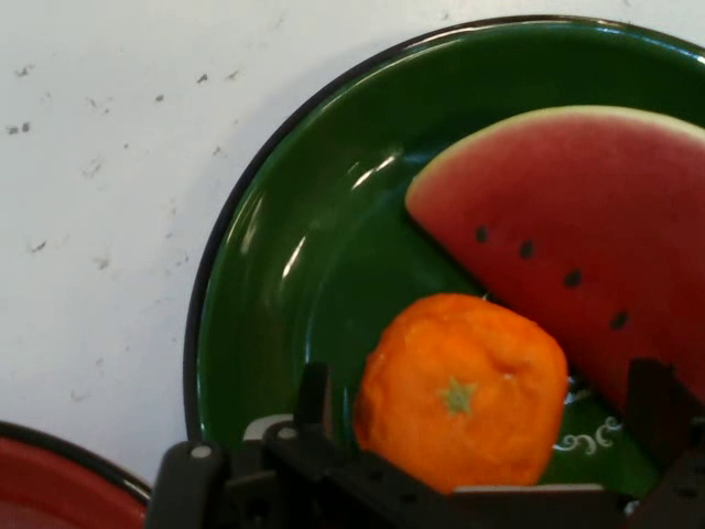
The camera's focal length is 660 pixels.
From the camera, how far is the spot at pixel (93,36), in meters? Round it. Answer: Around 0.27 meters.
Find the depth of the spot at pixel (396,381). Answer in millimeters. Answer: Somewhere near 181 millimeters.
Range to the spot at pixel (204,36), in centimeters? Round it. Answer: It's 26 centimeters away.
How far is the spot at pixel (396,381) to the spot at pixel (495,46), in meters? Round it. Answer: The distance is about 0.12 meters.
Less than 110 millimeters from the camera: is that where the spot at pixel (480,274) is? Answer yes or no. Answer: No.
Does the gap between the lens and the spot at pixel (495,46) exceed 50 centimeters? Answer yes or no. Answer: No.
